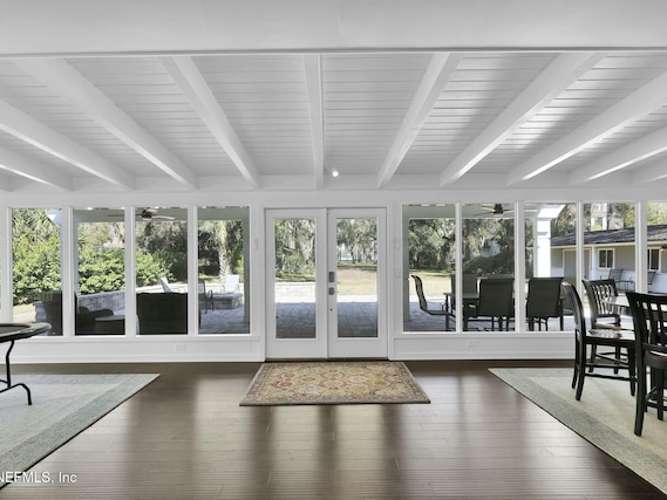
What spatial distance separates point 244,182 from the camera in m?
5.37

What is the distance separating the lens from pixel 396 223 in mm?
5531

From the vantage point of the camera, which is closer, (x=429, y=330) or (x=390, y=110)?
(x=390, y=110)

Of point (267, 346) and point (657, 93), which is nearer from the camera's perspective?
point (657, 93)

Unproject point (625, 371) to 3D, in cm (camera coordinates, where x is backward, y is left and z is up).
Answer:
(-488, -349, -146)

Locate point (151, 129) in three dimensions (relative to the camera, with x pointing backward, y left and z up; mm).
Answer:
(-3415, 1578, 1047)

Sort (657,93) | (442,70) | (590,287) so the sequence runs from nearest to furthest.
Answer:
(442,70) < (657,93) < (590,287)

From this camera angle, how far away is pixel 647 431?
3151 millimetres

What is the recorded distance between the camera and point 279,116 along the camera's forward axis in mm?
3211

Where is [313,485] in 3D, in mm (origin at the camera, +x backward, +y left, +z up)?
(-2439, 124, -1443)

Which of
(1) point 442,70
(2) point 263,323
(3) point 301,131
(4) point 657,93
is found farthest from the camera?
(2) point 263,323

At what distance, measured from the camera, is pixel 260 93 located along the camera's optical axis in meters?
2.75

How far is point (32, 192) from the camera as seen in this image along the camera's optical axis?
17.3ft

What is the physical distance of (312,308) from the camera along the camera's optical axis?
5.51m

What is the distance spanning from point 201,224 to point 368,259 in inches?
94.1

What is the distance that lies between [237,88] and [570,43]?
1.92m

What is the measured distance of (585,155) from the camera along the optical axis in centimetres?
452

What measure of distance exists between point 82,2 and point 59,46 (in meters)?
0.28

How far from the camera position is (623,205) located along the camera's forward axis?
5.57 m

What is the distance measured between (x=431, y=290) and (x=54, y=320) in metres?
5.21

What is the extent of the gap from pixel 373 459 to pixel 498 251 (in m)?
3.79

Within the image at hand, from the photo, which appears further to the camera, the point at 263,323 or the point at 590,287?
the point at 263,323

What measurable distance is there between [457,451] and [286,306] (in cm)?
313
